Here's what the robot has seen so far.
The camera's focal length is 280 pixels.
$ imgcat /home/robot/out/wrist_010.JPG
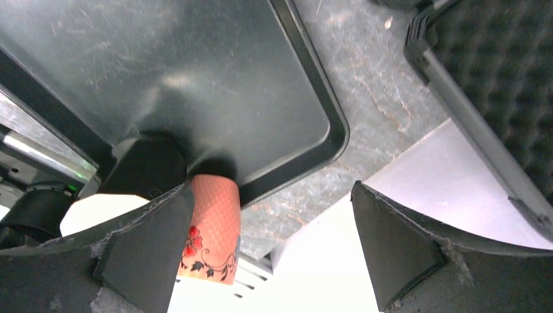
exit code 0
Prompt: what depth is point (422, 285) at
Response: 7.9 cm

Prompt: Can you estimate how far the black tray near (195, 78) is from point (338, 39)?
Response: 14.2 cm

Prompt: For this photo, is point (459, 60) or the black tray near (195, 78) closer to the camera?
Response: point (459, 60)

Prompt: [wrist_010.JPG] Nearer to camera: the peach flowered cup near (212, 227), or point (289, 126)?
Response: the peach flowered cup near (212, 227)

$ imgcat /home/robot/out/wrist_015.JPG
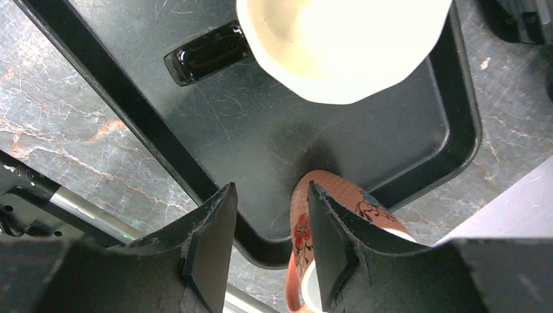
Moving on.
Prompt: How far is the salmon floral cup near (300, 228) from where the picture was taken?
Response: 19.7 cm

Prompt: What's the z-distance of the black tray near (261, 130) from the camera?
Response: 23.8 cm

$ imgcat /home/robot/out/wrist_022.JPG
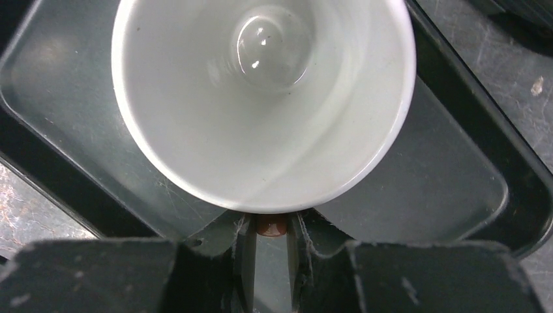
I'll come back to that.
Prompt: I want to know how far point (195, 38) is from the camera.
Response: 12.3 cm

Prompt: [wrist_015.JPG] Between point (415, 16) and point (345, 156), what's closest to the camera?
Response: point (415, 16)

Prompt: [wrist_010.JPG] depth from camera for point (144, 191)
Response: 20.4 cm

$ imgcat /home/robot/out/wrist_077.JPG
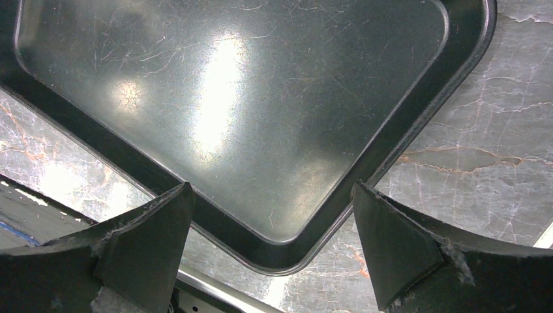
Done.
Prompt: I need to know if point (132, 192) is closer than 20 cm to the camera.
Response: no

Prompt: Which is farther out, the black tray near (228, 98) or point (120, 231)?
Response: the black tray near (228, 98)

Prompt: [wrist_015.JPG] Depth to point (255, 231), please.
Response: 28.1 cm

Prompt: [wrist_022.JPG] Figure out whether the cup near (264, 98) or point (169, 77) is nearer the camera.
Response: point (169, 77)

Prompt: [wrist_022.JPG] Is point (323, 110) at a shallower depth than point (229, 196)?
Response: no

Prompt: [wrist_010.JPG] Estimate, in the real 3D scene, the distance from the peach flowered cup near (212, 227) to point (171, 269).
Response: 15.1 cm

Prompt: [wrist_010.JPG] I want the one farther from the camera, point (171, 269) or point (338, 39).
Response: point (338, 39)

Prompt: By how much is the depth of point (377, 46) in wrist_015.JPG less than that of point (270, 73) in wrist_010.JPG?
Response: 15.9 cm

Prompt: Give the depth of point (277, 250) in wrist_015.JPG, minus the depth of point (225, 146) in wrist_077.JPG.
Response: 5.4 cm

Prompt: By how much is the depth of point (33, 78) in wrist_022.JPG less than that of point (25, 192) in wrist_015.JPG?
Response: 4.1 cm

